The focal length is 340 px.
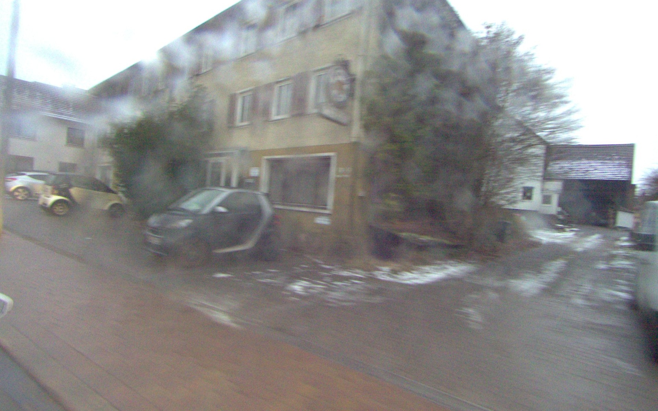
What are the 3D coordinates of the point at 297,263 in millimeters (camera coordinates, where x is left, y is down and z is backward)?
(756, 1093, -7861)

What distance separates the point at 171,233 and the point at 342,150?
15.5 feet

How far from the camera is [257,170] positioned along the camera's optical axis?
37.9ft

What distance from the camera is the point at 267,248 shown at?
760 centimetres

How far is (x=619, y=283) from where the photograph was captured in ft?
29.4

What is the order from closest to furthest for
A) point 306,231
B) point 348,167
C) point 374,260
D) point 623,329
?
1. point 623,329
2. point 374,260
3. point 348,167
4. point 306,231

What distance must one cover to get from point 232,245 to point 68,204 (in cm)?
939

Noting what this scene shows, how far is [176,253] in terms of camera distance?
5990 millimetres

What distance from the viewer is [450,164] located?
11825mm

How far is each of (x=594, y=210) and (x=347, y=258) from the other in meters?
51.8

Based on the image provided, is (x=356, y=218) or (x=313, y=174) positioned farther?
(x=313, y=174)

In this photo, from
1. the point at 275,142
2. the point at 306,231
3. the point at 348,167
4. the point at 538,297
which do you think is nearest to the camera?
the point at 538,297

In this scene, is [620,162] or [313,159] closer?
[313,159]

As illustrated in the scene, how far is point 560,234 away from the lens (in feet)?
89.6

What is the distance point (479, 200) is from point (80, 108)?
33980mm

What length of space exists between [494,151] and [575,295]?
443cm

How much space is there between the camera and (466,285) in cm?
709

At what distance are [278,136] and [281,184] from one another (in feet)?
5.05

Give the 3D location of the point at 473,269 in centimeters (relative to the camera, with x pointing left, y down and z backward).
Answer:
(-378, 138, -892)

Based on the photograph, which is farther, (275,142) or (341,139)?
(275,142)

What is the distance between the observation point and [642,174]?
68.2 feet

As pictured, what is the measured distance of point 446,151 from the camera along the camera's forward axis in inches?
436

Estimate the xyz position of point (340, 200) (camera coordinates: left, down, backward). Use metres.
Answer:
(-0.27, -0.37, -9.01)
